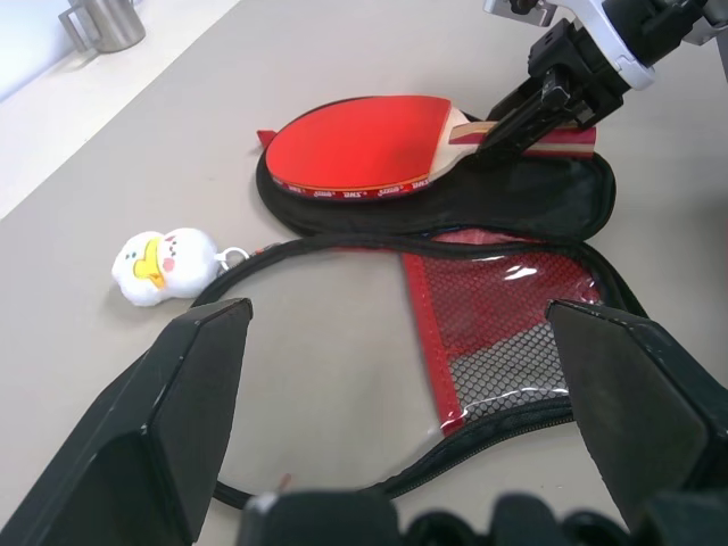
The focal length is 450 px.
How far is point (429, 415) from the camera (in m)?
0.222
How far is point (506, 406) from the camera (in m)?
0.210
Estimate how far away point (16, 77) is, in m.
0.564
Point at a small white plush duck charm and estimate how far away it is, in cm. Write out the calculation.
Position in the image: (157, 267)
Edges: (113, 275), (243, 250)
Apparent size = √((243 - 113)² + (275 - 250)²) = 132 px
Physical size ≈ 7.9 cm
Depth = focal length × physical size / apparent size = 450 × 7.9 / 132 = 26.9 cm
